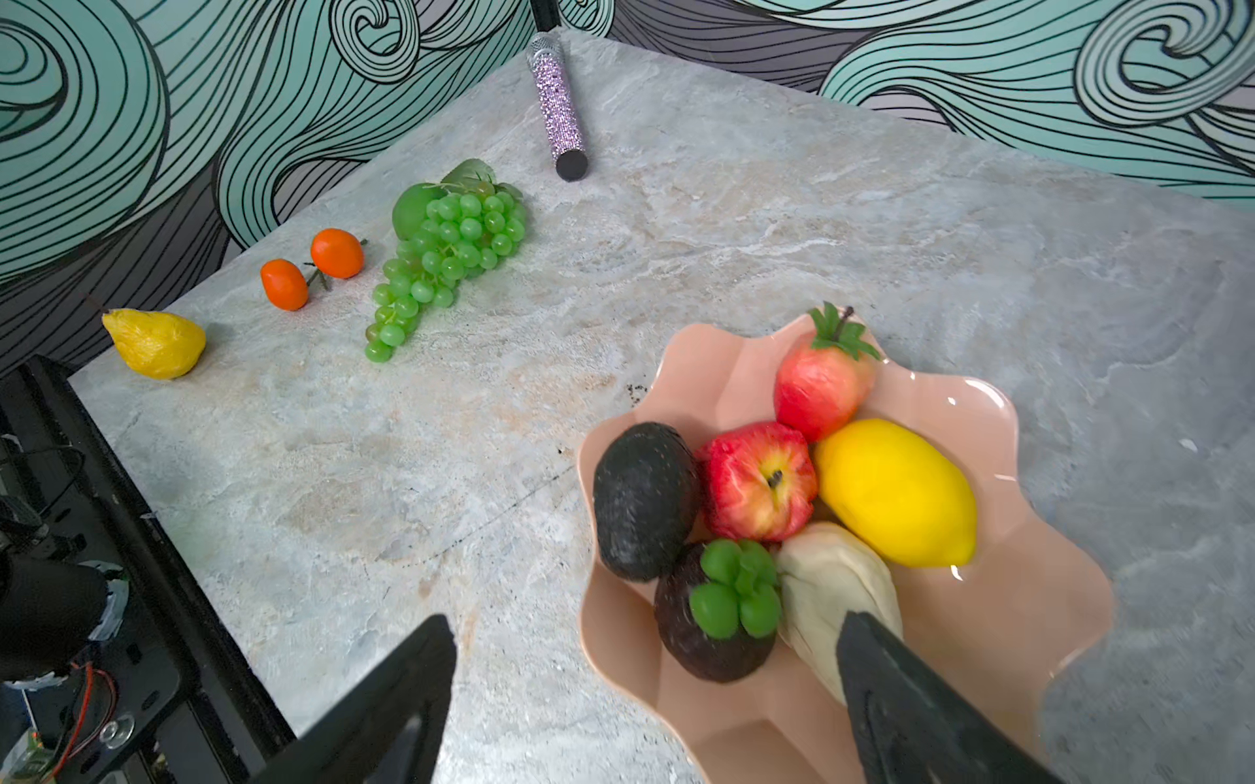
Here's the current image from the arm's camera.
<question>Is the claim 'the lemon is not on the left side of the photo' correct?</question>
<answer>yes</answer>
<question>When handing tools across in bottom-to-top image order, which of the cream pear or the strawberry located at (823, 387) passes over last?</question>
<answer>the strawberry</answer>
<question>If the image were flipped horizontally, which would be further left, the bumpy yellow fruit located at (156, 342) or the lemon?</question>
<answer>the lemon</answer>
<question>Quick one: tapping the dark avocado to move it farther from the bumpy yellow fruit located at (156, 342). right or left side, as seen in the image?</question>
<answer>left</answer>
<question>If the strawberry located at (823, 387) gets towed away from the middle of the image, which side goes first, right or left?</question>
<answer>right</answer>
